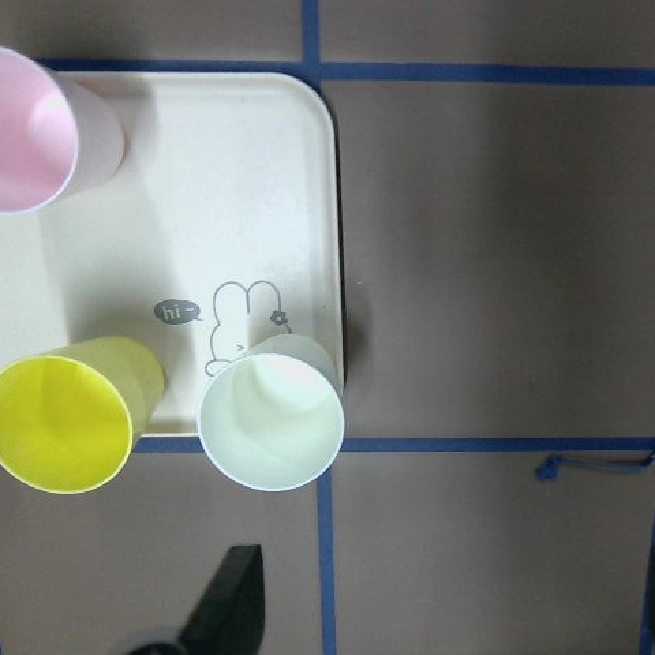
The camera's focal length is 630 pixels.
- Would you say the yellow cup seen at (57, 433) is left or right of the gripper?
Options: left | right
- left
- The white cup seen at (269, 422) right of the gripper?
Options: Yes | No
- No
- Would a 10 cm advance of the TCP along its approach vector fall short of the white cup seen at (269, 422)?
Options: No | Yes
- Yes
- Determine the axial distance between the fingertips and the yellow cup seen at (57, 433).
Options: 4.5 cm | 20.0 cm | 9.4 cm
- 20.0 cm
